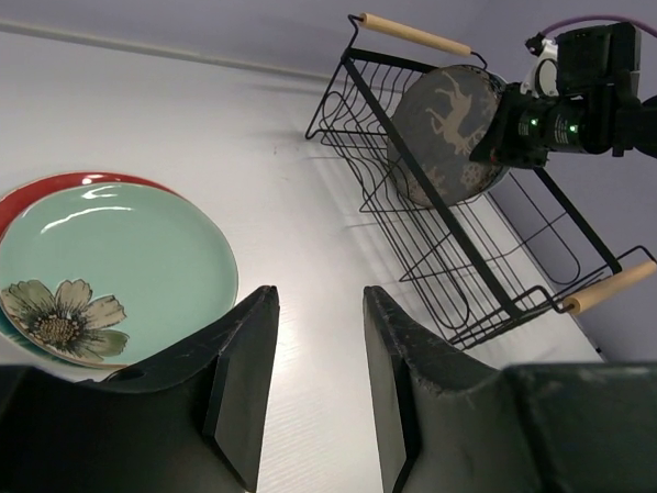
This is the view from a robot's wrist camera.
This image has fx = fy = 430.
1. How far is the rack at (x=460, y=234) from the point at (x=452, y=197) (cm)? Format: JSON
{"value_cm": 19.7}
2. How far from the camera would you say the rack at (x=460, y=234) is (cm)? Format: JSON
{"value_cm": 47.3}
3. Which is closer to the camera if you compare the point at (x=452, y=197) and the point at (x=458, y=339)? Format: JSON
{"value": "point at (x=458, y=339)"}
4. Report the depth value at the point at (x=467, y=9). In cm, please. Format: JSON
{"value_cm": 85.4}
